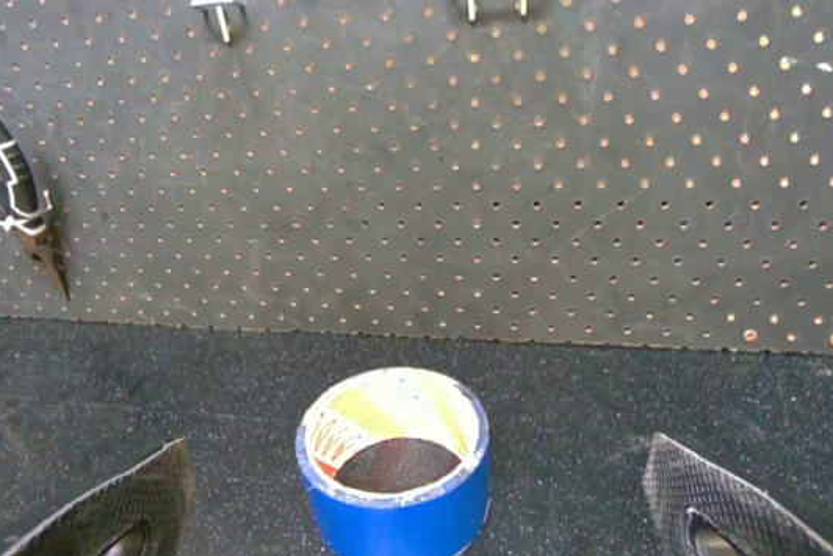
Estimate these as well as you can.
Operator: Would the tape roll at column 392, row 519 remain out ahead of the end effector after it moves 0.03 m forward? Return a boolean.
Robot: True
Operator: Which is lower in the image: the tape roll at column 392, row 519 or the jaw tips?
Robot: The tape roll at column 392, row 519
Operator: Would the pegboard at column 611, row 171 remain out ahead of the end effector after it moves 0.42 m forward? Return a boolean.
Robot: False
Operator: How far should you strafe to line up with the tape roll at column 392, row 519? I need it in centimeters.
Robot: 1.2 left
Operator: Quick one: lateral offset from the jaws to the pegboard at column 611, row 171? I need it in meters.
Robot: 0.112 right
